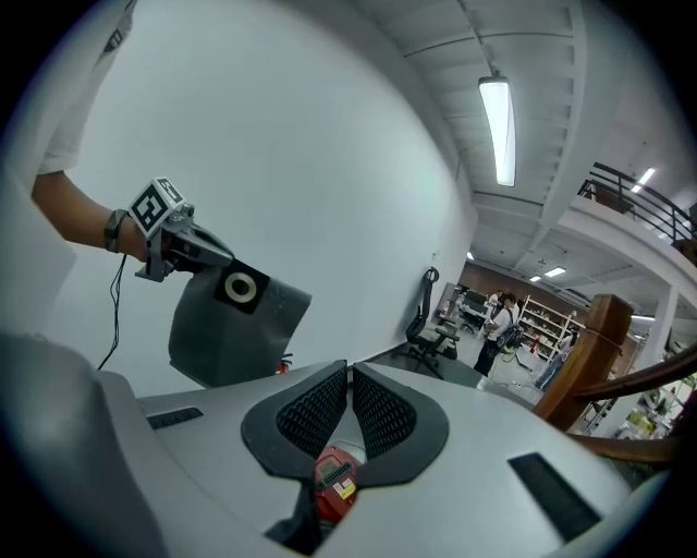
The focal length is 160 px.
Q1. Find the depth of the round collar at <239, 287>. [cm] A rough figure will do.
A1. Looks like 24 centimeters.

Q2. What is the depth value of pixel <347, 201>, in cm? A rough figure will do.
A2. It's roughly 78 centimeters from the lens.

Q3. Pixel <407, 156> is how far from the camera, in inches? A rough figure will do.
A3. Depth: 36 inches.

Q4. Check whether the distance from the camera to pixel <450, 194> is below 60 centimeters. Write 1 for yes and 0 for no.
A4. 0

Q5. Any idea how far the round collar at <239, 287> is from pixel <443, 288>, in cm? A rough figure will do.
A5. Around 272 centimeters, point to point.

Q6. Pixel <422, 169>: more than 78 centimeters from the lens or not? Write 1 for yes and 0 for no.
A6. 1

